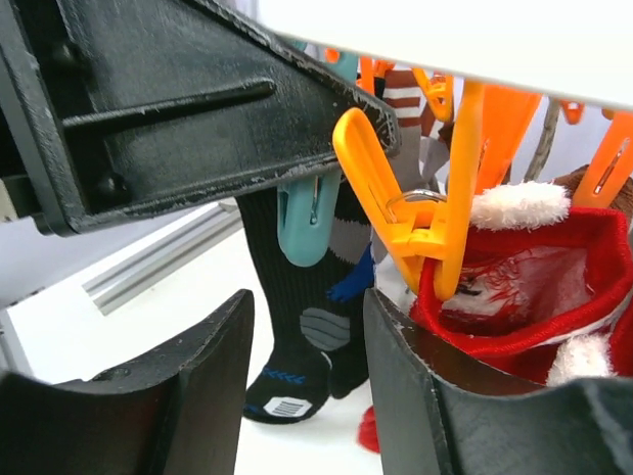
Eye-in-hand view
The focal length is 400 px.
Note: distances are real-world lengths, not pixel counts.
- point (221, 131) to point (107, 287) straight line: 55.6 cm
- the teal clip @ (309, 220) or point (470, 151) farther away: the teal clip @ (309, 220)
